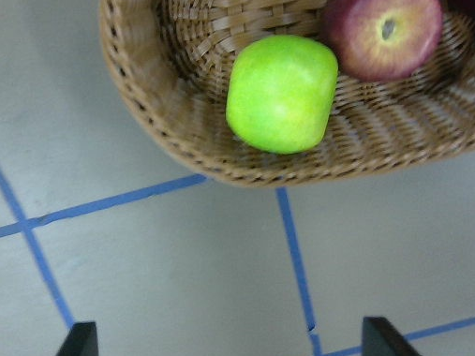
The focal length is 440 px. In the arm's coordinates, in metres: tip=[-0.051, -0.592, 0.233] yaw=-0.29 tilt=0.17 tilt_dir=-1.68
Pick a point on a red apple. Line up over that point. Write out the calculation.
Red apple: at (383, 17)
Where the gripper would land: (200, 165)
Gap right in the image ≈ 0.113 m
Gap up in the image ≈ 0.116 m
Image right, in the arm's axes = (cos(yaw), sin(yaw)) = (cos(-0.29), sin(-0.29)) = (0.958, -0.286)
Image up, in the arm's axes = (-sin(yaw), cos(yaw)) = (0.286, 0.958)
Move = gap right × image right + gap up × image up = 0.113 × (0.958, -0.286) + 0.116 × (0.286, 0.958) = (0.141, 0.079) m
Goal = tip + move = (-0.051, -0.592) + (0.141, 0.079) = (0.090, -0.513) m
Length of the move = √(0.141² + 0.079²) = 0.162 m
Lined up already (within 0.02 m)? 0.162 ≥ 0.02, so no
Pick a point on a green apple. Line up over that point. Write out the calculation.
Green apple: at (283, 76)
Where the gripper would land: (200, 165)
Gap right in the image ≈ 0.051 m
Gap up in the image ≈ 0.082 m
Image right, in the arm's axes = (cos(yaw), sin(yaw)) = (cos(-0.29), sin(-0.29)) = (0.958, -0.286)
Image up, in the arm's axes = (-sin(yaw), cos(yaw)) = (0.286, 0.958)
Move = gap right × image right + gap up × image up = 0.051 × (0.958, -0.286) + 0.082 × (0.286, 0.958) = (0.072, 0.064) m
Goal = tip + move = (-0.051, -0.592) + (0.072, 0.064) = (0.021, -0.528) m
Length of the move = √(0.072² + 0.064²) = 0.096 m
Lined up already (within 0.02 m)? 0.096 ≥ 0.02, so no
